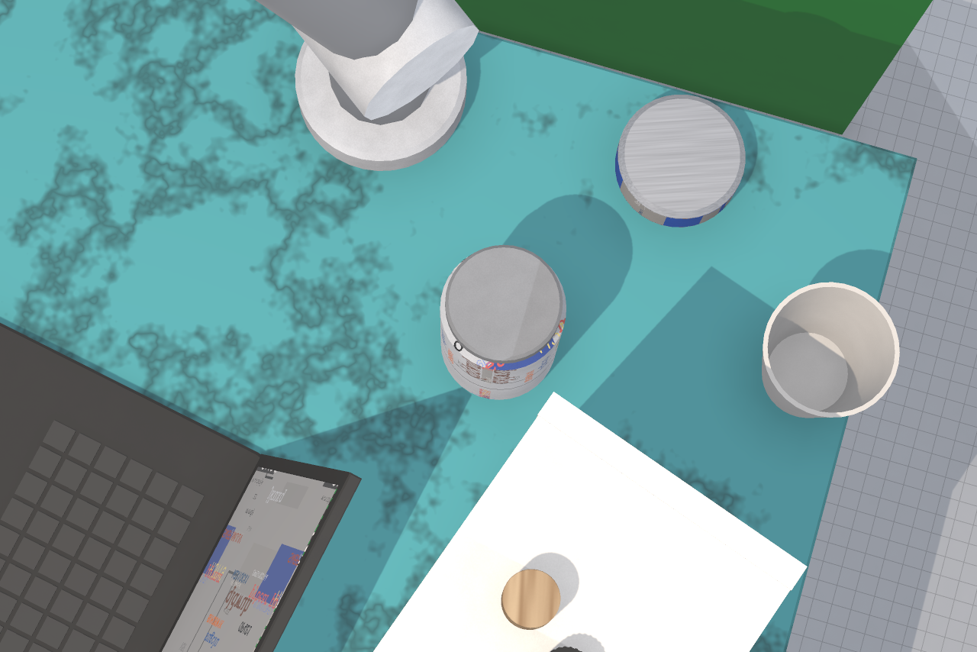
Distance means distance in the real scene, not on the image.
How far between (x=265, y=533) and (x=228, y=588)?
4.3 centimetres

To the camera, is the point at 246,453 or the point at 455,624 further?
the point at 246,453

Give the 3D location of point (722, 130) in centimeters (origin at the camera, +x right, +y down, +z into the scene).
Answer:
(15.5, -13.0, 148.4)

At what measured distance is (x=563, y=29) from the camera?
6.941ft

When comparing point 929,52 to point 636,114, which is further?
point 929,52

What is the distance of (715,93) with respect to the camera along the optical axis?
7.128 ft

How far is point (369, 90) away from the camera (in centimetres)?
132.2

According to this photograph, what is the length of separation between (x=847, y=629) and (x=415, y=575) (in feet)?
2.47

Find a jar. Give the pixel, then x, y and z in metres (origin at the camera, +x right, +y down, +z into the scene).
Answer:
[501,321], at (0.008, -0.003, 1.340)

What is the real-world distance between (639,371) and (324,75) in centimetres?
28.8

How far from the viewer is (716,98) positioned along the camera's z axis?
7.179 feet

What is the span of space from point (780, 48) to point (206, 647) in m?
0.89

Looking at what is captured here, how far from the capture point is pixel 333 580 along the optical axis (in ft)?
4.80

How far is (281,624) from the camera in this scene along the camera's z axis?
4.106ft

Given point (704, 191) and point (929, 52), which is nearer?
point (704, 191)

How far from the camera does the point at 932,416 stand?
84.15 inches

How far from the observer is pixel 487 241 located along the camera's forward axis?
1504 millimetres

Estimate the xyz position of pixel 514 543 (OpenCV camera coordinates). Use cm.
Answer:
(1.3, 11.3, 116.1)

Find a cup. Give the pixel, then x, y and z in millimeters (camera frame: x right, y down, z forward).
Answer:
[829, 352], at (227, 18, 1491)
